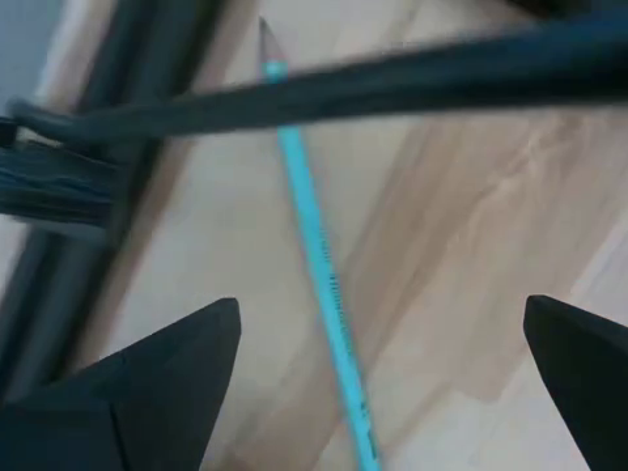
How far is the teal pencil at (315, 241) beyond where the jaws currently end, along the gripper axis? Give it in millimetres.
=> Around 32 mm
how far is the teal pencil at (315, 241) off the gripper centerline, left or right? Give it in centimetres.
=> Left 1.9 cm
